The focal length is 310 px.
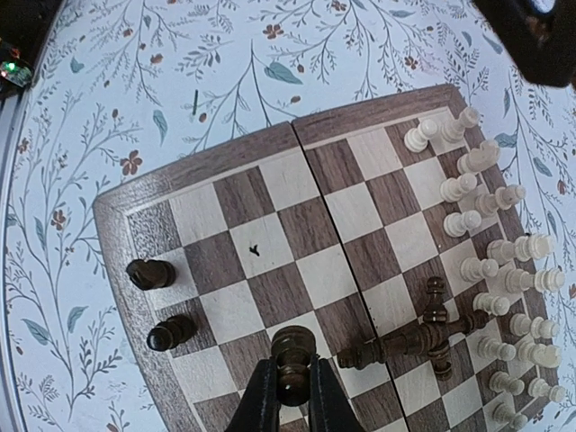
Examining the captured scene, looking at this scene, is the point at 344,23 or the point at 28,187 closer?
the point at 28,187

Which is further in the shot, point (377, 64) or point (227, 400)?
point (377, 64)

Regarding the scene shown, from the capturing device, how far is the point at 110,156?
20.7 cm

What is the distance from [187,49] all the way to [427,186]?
0.222 meters

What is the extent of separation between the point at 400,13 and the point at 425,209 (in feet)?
0.701

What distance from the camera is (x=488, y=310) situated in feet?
0.532

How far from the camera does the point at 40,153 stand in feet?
0.669

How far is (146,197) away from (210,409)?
136 millimetres

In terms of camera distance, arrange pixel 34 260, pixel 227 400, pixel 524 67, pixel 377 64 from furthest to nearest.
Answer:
1. pixel 377 64
2. pixel 34 260
3. pixel 227 400
4. pixel 524 67

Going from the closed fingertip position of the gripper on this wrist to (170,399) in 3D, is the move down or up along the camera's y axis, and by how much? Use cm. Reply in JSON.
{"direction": "down", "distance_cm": 6.1}

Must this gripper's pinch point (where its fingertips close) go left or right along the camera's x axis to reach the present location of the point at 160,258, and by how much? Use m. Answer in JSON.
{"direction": "left", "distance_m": 0.078}

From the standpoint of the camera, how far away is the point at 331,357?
0.165 m

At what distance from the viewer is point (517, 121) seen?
0.238 metres

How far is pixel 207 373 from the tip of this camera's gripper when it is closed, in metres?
0.092

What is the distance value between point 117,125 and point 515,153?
1.145 ft

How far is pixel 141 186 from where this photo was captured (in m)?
0.179

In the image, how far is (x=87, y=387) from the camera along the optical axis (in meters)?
0.171

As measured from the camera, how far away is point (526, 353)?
16.2cm

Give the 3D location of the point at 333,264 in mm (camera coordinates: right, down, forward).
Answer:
(26, 29, 175)

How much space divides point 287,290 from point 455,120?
0.527ft

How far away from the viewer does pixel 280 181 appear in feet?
0.601

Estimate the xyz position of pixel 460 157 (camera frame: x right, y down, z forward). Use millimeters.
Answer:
(121, -40, 192)

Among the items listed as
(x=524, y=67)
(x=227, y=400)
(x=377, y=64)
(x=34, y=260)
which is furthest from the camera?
(x=377, y=64)

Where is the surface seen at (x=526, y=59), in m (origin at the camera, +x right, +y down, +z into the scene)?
(0.071, -0.046, 0.064)

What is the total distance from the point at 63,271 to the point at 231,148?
16.0 centimetres

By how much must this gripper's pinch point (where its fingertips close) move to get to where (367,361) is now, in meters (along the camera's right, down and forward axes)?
(0.041, 0.028, 0.058)

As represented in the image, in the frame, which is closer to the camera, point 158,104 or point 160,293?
point 160,293
